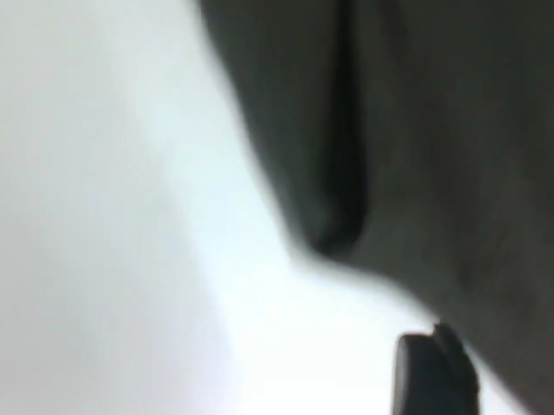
[request] i need the depth for the surface at (235, 279)
A rough figure will do.
[reply] 0.25 m.
[request] Would you say the surface at (298, 382) sits under 0.1 m away from the camera? (Y/N)
[reply] N.
[request] Which is the more distant of the surface at (100, 343) and the surface at (481, 144)?
[reply] The surface at (481, 144).
[request] distance from camera to the surface at (543, 264)? A rough figure will do.
[reply] 0.29 m.
[request] Please tell me the depth of the surface at (264, 191) as seen from the camera. A rough figure will do.
[reply] 0.25 m.
[request] Would you say the surface at (373, 334) lies more than 0.15 m from where the camera is? (Y/N)
[reply] Y.
[request] need distance the surface at (235, 279) to the surface at (481, 144)
A rough figure will do.
[reply] 0.10 m.
[request] Estimate the true distance between the surface at (298, 382) and the surface at (264, 191). A rough figure will do.
[reply] 0.06 m.
